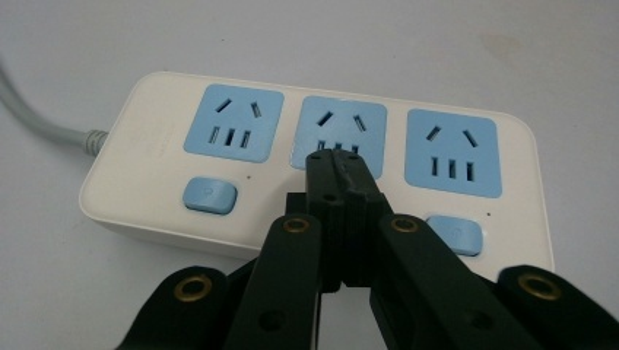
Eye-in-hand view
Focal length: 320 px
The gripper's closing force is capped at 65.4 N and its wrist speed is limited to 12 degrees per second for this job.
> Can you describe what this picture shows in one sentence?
A black gripper reaches over a white power strip with blue socket panels and blue switches, lying on a plain pale surface.
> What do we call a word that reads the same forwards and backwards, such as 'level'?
A word that reads the same both ways is called a palindrome.
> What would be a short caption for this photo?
Gripper over a power strip
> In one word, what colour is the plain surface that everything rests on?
Grey
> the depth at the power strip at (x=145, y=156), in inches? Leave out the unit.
4.8
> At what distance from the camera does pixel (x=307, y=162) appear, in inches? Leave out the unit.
3.9
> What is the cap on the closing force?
The closing force is capped at 65.4 N.
